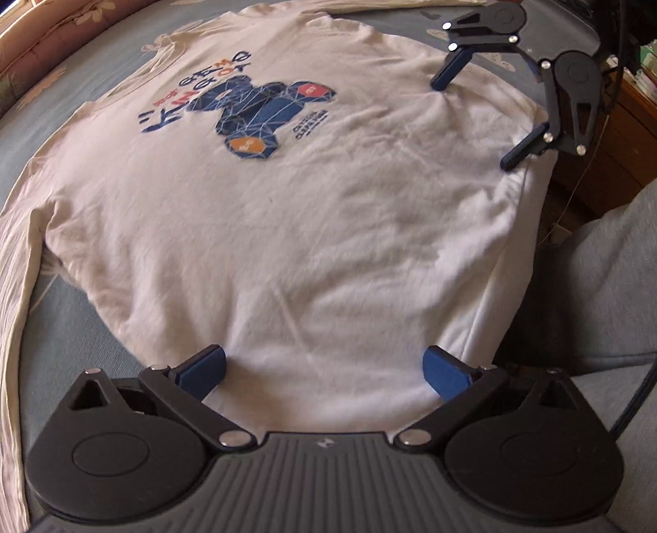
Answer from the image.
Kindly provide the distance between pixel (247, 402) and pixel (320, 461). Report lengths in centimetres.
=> My estimate is 9.7 centimetres.
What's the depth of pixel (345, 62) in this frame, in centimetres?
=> Pixel (345, 62) sits about 25.3 centimetres away.
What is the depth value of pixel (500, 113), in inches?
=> Estimated at 8.9 inches.
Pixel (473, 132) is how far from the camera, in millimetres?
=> 213 millimetres from the camera.
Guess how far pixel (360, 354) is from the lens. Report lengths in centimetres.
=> Estimated at 14.8 centimetres.
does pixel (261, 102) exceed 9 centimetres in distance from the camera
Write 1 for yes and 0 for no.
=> 1
